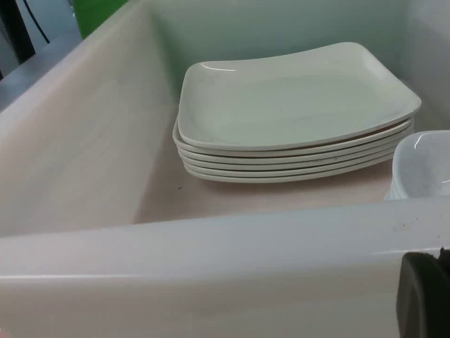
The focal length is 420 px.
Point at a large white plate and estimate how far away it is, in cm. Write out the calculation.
Pixel: (317, 96)
Edges: (179, 115), (403, 83)
Size in the image = sqrt((403 - 179)**2 + (115 - 83)**2) = 226 px
Real size ~ 22.6 cm
Distance = focal length * real size / size in the image = 420 * 22.6 / 226 = 42.0 cm
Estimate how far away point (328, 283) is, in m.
0.143
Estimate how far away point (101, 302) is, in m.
0.151
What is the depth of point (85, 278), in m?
0.146
